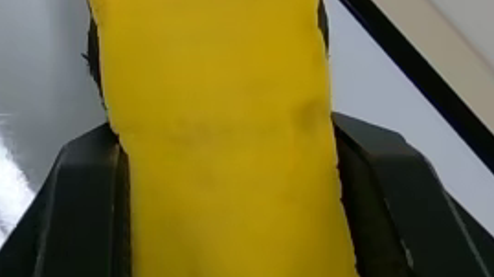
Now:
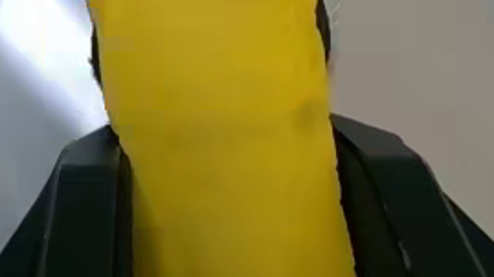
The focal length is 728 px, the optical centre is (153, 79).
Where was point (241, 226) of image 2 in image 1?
moved
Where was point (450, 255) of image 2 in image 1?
on the gripper
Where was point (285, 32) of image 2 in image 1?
moved
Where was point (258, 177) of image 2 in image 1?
moved
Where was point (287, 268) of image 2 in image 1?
moved
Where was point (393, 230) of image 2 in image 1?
on the gripper
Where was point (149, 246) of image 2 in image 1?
moved
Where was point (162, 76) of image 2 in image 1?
moved
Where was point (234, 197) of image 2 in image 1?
moved
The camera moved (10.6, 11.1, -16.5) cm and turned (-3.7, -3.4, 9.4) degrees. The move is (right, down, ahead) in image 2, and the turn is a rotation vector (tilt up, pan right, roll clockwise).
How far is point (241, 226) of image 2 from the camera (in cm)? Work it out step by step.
In image 1: it moved, so can't triangulate
Estimated depth ≈ 7.5 cm
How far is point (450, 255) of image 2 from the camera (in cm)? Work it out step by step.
In image 1: it moves with the camera, so can't triangulate
Estimated depth ≈ 6.6 cm
